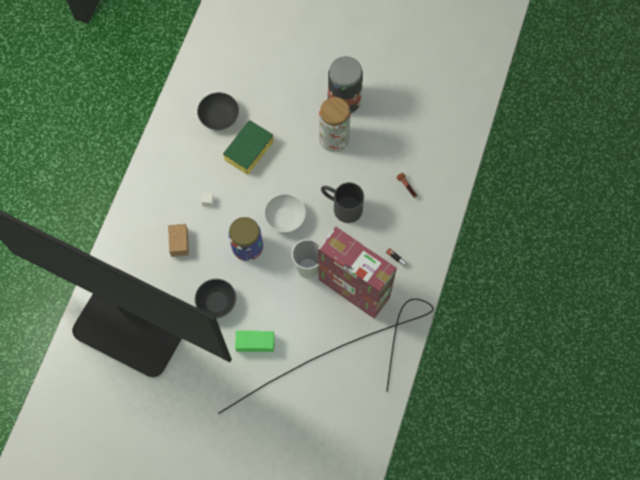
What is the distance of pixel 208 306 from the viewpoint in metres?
2.056

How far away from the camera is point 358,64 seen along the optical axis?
2103 millimetres

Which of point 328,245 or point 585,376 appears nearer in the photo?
point 328,245

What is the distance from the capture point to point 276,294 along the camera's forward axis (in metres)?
2.070

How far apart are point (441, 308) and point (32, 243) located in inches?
57.30

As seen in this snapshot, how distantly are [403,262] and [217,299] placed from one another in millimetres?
409

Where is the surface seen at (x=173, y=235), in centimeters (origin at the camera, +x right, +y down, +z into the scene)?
(-31.7, -1.0, 208.0)

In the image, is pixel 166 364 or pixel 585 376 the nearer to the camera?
pixel 166 364

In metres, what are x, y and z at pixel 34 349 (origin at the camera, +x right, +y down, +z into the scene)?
(-0.844, 0.324, 2.841)

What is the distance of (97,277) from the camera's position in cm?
173.7

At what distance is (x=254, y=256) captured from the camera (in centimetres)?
207.4

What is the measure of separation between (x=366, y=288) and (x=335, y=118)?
1.288ft

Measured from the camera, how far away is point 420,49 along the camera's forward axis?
2.277m

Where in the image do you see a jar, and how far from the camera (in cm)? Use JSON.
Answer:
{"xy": [334, 124], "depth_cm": 205.6}

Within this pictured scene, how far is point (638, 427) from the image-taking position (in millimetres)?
2758

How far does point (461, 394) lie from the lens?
9.159 ft

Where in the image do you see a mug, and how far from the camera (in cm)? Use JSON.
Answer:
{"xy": [346, 201], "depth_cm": 213.9}

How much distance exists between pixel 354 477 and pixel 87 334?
63.3 centimetres

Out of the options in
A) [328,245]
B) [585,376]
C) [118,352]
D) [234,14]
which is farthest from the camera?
[585,376]
